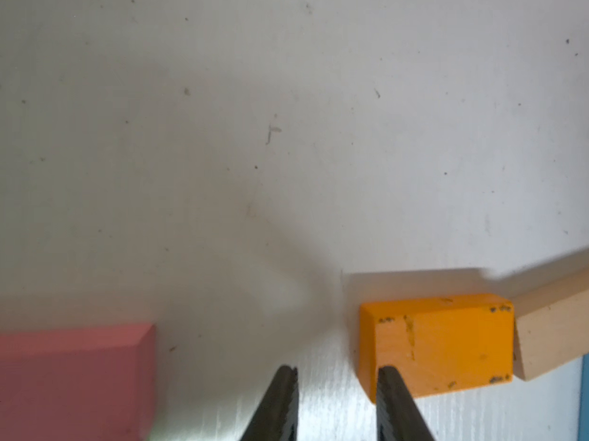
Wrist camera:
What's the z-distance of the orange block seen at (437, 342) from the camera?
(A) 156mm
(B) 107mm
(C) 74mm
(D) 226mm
(B) 107mm

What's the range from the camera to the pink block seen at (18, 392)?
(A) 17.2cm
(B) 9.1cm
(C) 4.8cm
(B) 9.1cm

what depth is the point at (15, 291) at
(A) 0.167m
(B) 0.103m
(B) 0.103m

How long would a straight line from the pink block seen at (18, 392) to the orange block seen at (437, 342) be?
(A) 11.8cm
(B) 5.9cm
(A) 11.8cm

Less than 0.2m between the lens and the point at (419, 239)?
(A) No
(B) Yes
(B) Yes

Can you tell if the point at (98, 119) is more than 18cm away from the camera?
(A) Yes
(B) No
(B) No

